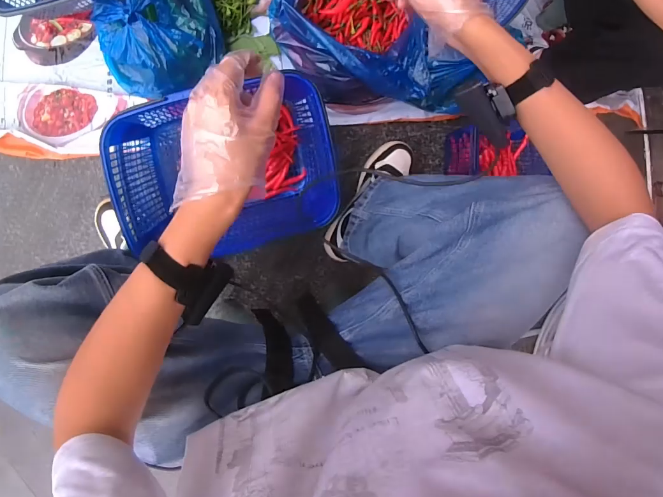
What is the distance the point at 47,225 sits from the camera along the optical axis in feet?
2.13

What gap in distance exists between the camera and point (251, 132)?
0.33 meters

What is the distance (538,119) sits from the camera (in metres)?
0.31

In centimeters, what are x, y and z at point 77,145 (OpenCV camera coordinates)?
(-49.8, -18.1, 62.8)

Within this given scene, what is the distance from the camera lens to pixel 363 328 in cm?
48.6

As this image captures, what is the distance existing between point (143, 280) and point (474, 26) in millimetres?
363

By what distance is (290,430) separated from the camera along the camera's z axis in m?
0.29

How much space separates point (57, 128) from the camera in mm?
620

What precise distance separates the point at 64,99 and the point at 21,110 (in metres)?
0.11

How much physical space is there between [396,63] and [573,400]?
641 mm

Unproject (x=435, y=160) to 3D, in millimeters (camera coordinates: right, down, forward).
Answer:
(238, -199, 861)

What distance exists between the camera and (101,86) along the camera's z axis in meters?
0.62

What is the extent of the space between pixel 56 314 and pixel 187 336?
0.493ft

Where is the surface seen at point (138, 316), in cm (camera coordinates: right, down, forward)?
(-15.3, 5.8, 28.4)

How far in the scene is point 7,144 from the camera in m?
0.57

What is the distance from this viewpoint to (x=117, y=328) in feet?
0.92

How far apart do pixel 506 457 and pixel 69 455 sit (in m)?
0.31

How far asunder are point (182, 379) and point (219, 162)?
0.23 m
